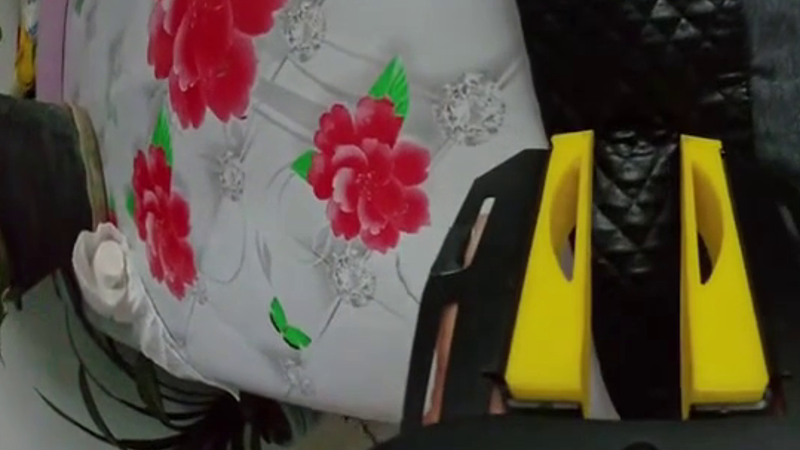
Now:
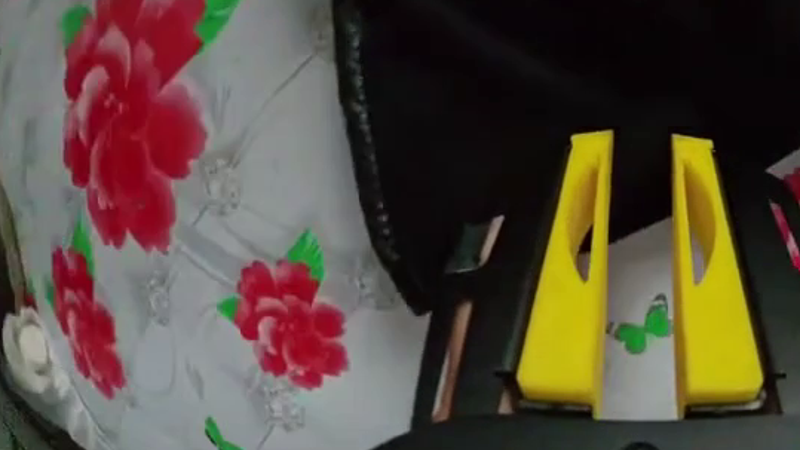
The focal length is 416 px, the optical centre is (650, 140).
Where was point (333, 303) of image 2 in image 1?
[417, 142]
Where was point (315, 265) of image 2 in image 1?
[400, 98]
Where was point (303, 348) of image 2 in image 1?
[380, 201]
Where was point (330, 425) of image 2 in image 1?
[403, 296]
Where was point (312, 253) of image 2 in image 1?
[397, 84]
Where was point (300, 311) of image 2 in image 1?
[380, 156]
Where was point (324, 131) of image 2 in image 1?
out of view
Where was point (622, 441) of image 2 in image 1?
on the gripper
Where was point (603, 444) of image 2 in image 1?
on the gripper
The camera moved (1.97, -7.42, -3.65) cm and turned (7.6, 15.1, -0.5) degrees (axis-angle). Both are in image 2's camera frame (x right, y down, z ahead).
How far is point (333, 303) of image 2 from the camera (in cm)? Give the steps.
Match in image 1: (417, 142)
Lens distortion: too large to triangulate
Depth by eye: about 19.5 cm
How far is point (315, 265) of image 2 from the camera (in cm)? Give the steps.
Match in image 1: (400, 98)
Lens distortion: too large to triangulate
Depth by eye: about 19.4 cm
